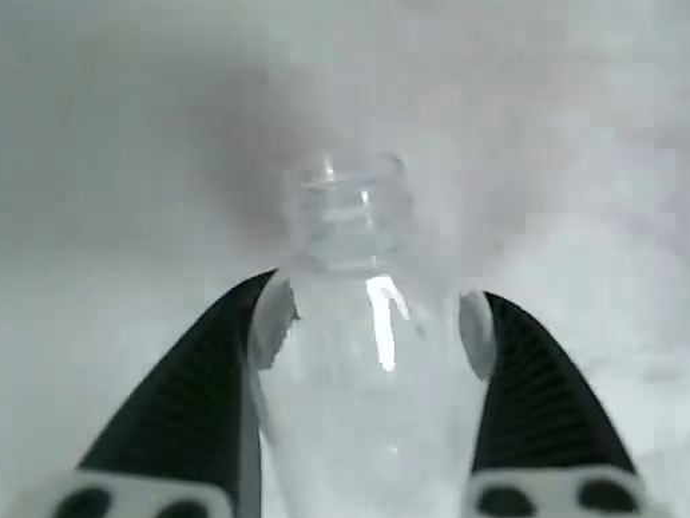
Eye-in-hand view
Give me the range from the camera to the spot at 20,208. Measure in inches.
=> 5.1 in
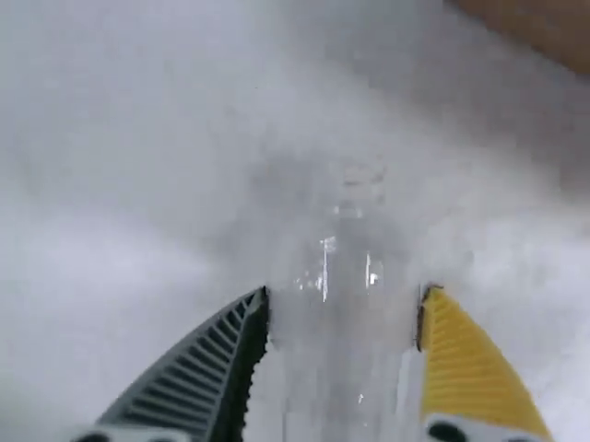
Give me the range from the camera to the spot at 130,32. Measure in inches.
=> 4.6 in
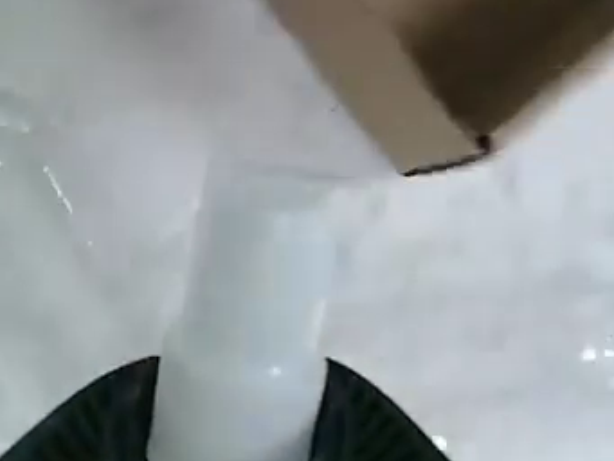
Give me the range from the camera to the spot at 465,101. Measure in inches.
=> 8.7 in
